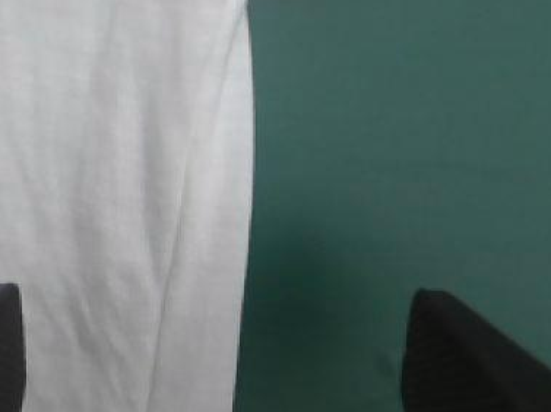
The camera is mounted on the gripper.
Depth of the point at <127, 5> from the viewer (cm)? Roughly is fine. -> 16 centimetres
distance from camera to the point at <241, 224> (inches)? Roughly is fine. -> 7 inches
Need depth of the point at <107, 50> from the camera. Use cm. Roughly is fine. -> 16 centimetres
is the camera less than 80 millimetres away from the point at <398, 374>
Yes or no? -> no
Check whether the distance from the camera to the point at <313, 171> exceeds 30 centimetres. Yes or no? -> no
